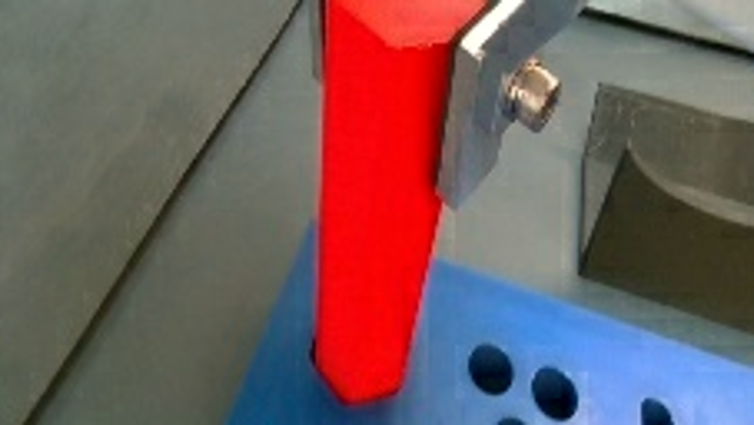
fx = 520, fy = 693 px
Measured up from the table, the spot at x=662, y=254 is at 1.1 in.
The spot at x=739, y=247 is 1.7 in above the table.
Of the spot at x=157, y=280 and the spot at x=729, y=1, the spot at x=157, y=280 is lower.
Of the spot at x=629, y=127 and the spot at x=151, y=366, the spot at x=151, y=366 is lower.
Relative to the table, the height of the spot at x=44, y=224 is 1.6 in.
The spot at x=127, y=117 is 1.6 in above the table.
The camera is 9.4 in above the table.
